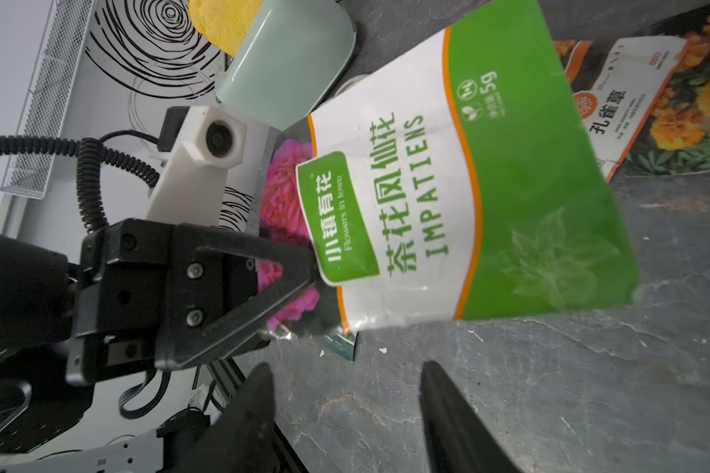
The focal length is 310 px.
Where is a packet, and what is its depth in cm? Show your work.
Position in the image: (460, 211)
Edges: (313, 244), (588, 139)
Size in the image = sqrt((588 - 313)^2 + (244 - 139)^2) = 294 px
Real size ≈ 10.8 cm
Depth = focal length * real size / size in the image = 310 * 10.8 / 294 = 11.4 cm
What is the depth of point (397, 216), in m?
0.123
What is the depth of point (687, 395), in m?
0.188
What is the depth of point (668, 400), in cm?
19.3
